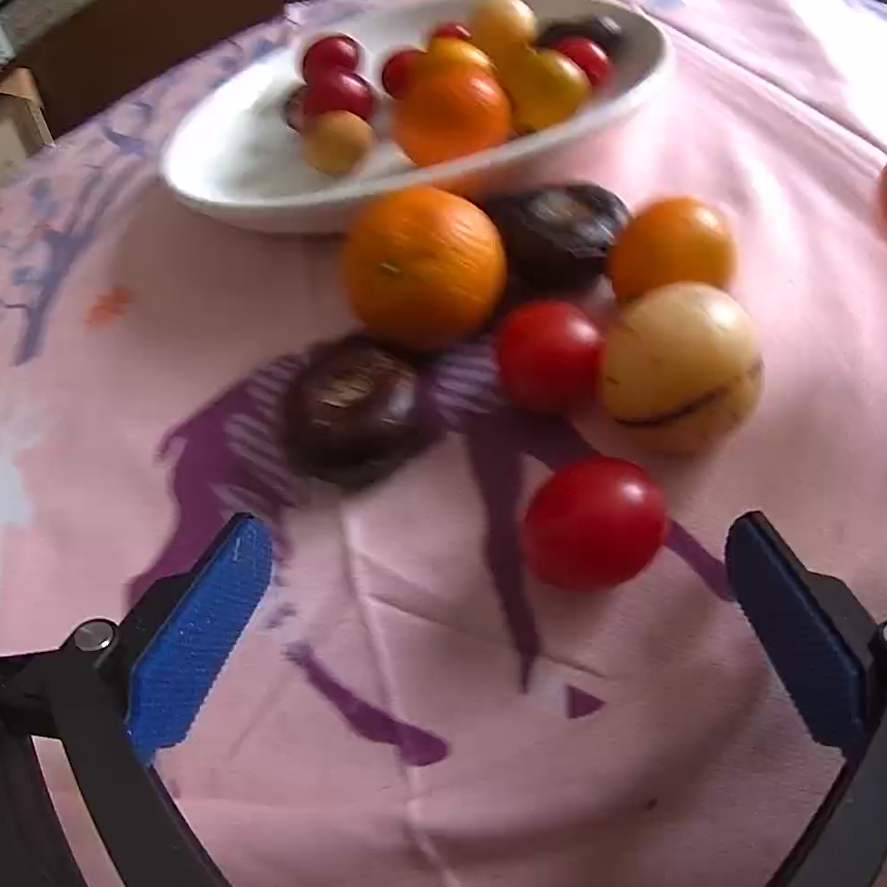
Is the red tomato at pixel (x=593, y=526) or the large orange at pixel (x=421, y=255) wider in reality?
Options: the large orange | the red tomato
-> the large orange
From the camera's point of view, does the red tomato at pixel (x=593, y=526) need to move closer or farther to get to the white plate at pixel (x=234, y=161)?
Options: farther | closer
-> farther
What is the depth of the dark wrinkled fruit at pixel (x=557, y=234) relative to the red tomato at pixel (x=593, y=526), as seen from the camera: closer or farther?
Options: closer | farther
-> farther
